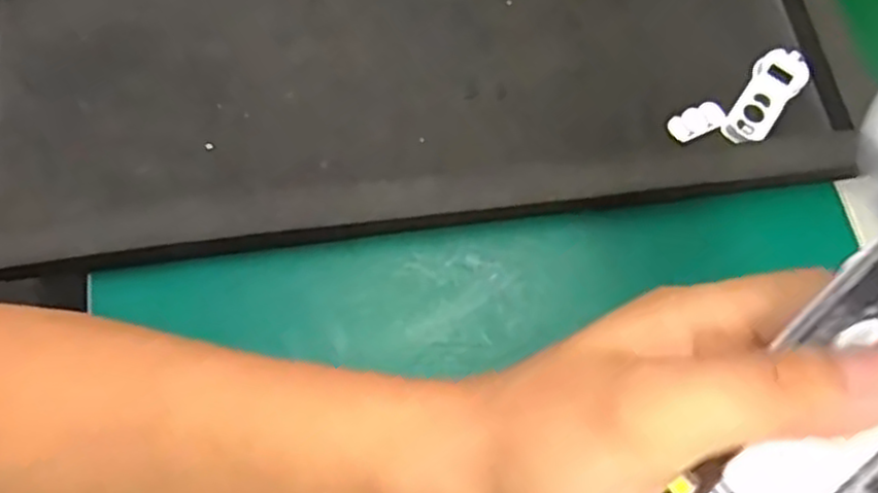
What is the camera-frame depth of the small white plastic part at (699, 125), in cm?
35.2
